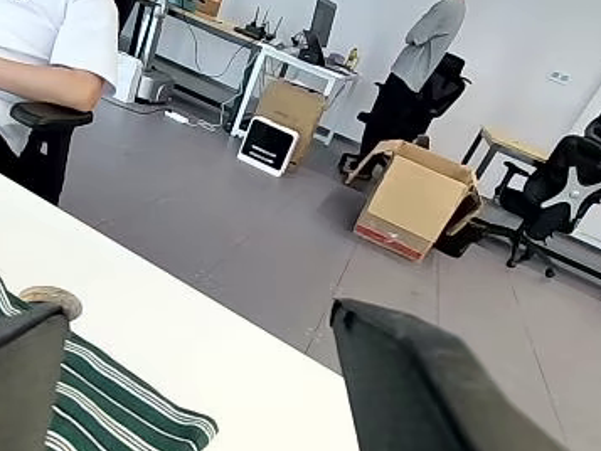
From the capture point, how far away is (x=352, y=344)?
3.69 inches

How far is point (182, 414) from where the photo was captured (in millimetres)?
329

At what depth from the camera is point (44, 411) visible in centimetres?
8.3

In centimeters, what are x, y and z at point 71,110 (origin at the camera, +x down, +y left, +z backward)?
(-25.0, 49.1, -105.2)

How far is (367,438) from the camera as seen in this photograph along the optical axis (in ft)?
0.280

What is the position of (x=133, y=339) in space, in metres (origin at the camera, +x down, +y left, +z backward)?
(0.088, 0.128, -0.376)

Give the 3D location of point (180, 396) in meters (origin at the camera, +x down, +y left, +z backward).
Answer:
(0.120, 0.083, -0.343)

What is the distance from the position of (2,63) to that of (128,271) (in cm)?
78.4

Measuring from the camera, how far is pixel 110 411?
12.07 inches

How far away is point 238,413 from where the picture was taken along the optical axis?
35.2 centimetres

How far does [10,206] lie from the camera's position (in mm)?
467

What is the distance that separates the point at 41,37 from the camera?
1067 mm

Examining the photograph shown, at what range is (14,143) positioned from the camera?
3.454ft
